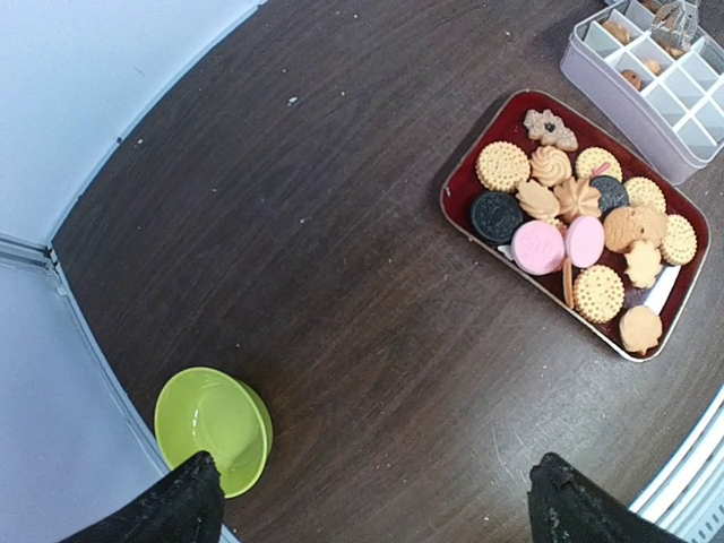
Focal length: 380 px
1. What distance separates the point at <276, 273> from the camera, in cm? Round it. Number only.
34
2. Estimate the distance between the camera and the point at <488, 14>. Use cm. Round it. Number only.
35
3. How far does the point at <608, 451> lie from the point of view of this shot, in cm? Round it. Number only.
27
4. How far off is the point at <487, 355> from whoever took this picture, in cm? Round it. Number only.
30
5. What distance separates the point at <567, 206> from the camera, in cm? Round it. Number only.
29
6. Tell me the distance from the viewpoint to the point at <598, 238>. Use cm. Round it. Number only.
28
